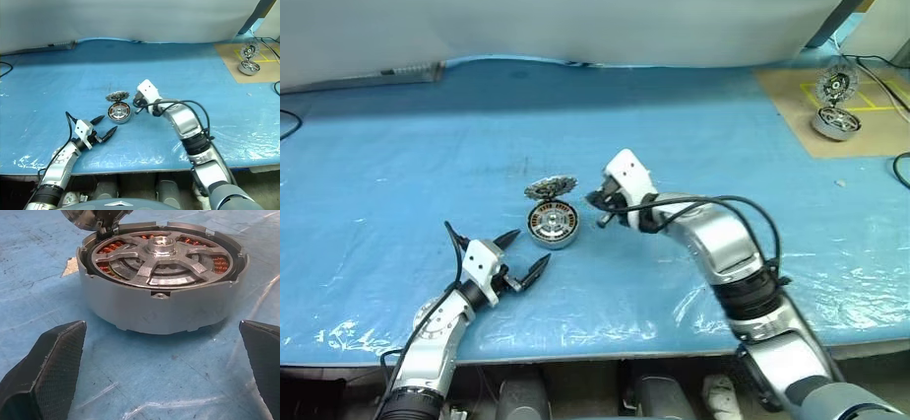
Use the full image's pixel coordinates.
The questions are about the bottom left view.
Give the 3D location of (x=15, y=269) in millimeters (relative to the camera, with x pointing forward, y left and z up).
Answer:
(178, 97, 35)

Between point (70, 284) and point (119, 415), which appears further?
point (70, 284)

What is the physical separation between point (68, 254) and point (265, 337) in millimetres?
168

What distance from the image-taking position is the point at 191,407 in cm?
9.3

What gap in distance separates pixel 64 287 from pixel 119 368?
80mm

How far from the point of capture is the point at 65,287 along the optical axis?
0.159m

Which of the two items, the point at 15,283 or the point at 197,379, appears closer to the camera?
the point at 197,379

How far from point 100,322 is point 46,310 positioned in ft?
0.118

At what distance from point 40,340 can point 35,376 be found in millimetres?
17

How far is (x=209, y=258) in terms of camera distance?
0.134 meters

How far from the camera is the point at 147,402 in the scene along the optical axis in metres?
0.095

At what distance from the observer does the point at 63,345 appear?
79mm

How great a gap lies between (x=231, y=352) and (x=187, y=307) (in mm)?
35

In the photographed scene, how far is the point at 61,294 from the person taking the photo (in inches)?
6.02

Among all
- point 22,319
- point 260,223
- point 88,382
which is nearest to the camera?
point 88,382

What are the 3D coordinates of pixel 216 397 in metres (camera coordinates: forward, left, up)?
(0.097, -0.033, -0.035)

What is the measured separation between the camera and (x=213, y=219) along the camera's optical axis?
0.274 meters

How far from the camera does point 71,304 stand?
144 millimetres

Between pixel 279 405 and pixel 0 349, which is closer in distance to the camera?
pixel 279 405

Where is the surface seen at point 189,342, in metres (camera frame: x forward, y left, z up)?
(0.121, -0.026, -0.014)

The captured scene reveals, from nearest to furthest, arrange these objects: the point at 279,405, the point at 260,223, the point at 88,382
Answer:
the point at 279,405, the point at 88,382, the point at 260,223

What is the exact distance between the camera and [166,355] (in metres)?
0.114
